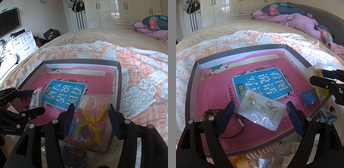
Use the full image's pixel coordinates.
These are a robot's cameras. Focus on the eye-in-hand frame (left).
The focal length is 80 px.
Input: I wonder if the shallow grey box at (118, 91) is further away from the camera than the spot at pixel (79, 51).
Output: no
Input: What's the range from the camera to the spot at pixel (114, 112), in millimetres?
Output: 91 mm
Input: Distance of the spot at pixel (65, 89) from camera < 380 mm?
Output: yes
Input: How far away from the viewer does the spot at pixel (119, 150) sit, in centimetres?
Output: 9.4 cm
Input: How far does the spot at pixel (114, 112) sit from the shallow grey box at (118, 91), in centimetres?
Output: 7.4 cm
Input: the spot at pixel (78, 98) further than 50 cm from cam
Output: no
